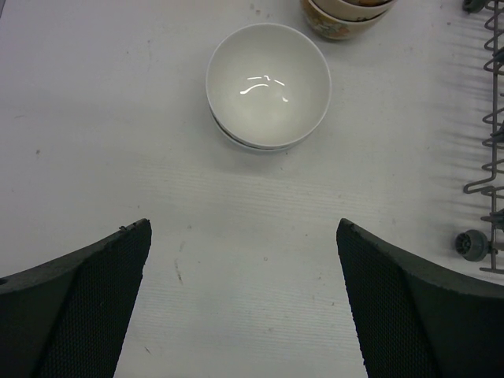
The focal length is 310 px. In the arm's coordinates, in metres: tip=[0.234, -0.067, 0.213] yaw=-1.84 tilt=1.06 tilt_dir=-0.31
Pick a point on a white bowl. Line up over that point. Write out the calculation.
White bowl: pixel (268, 78)
Where the gripper would land: (234, 251)
Error right in the image ≈ 0.036 m
Error up in the image ≈ 0.193 m
Image right, in the arm's axes = (cos(yaw), sin(yaw)) = (cos(-1.84), sin(-1.84)) = (-0.266, -0.964)
Image up, in the arm's axes = (-sin(yaw), cos(yaw)) = (0.964, -0.266)
Move = error right × image right + error up × image up = 0.036 × (-0.266, -0.964) + 0.193 × (0.964, -0.266) = (0.176, -0.086) m
Goal = tip + move = (0.234, -0.067) + (0.176, -0.086) = (0.410, -0.153) m
Distance to move = √(0.176² + (-0.086)²) = 0.196 m
Lined up to begin with (within 0.02 m)? 0.196 ≥ 0.02, so no
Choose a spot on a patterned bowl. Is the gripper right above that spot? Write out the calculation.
Patterned bowl: pixel (331, 27)
Where the gripper would land: (234, 251)
Error right in the image ≈ 0.108 m
Error up in the image ≈ 0.253 m
Image right, in the arm's axes = (cos(yaw), sin(yaw)) = (cos(-1.84), sin(-1.84)) = (-0.266, -0.964)
Image up, in the arm's axes = (-sin(yaw), cos(yaw)) = (0.964, -0.266)
Move = error right × image right + error up × image up = 0.108 × (-0.266, -0.964) + 0.253 × (0.964, -0.266) = (0.215, -0.171) m
Goal = tip + move = (0.234, -0.067) + (0.215, -0.171) = (0.449, -0.238) m
Distance to move = √(0.215² + (-0.171)²) = 0.275 m
Lined up (within 0.02 m)? 0.275 ≥ 0.02, so no
